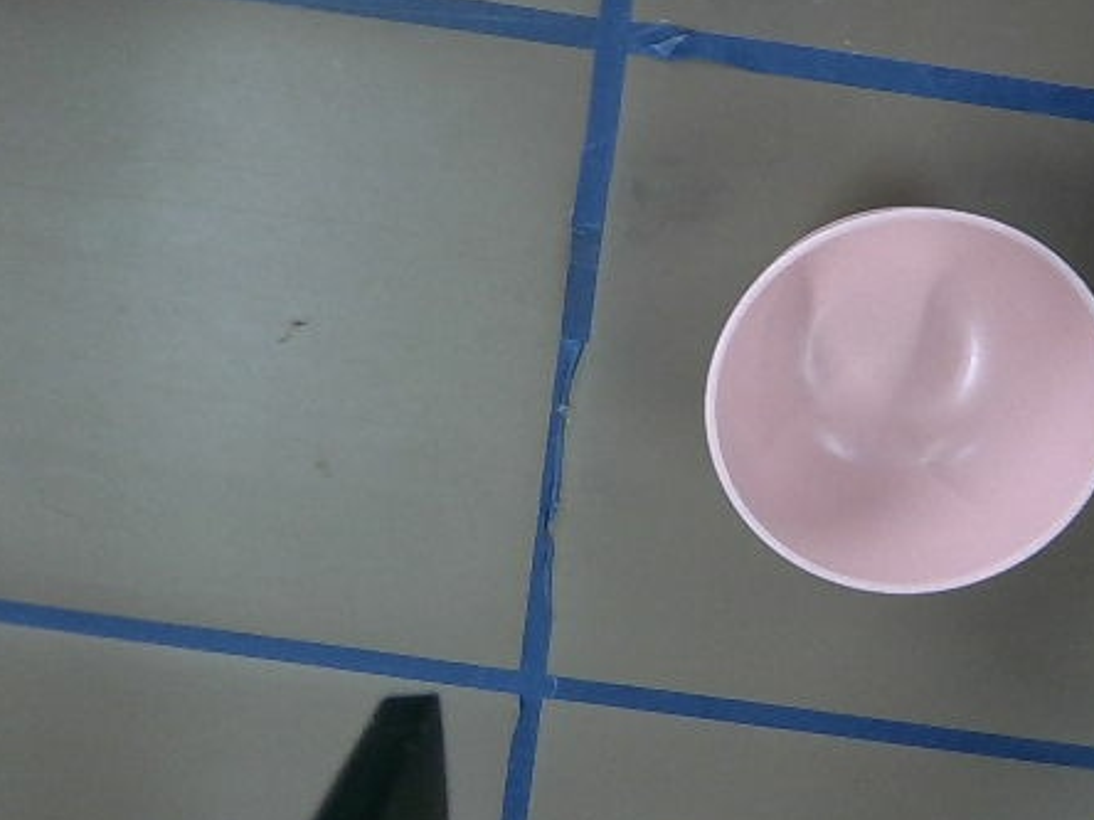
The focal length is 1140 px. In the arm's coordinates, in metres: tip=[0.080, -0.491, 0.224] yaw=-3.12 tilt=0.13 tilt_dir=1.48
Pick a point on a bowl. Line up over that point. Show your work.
Bowl: pixel (917, 375)
Spot straight below the gripper: (751, 344)
Error right in the image ≈ 0.056 m
Error up in the image ≈ -0.019 m
Image right, in the arm's axes = (cos(yaw), sin(yaw)) = (cos(-3.12), sin(-3.12)) = (-1.000, -0.022)
Image up, in the arm's axes = (-sin(yaw), cos(yaw)) = (0.022, -1.000)
Move = error right × image right + error up × image up = 0.056 × (-1.000, -0.022) + (-0.019) × (0.022, -1.000) = (-0.056, 0.018) m
Target = tip + move = (0.080, -0.491) + (-0.056, 0.018) = (0.024, -0.473) m
Distance to move = √((-0.056)² + 0.018²) = 0.059 m
Already lined up (within 0.02 m)? 0.059 ≥ 0.02, so no
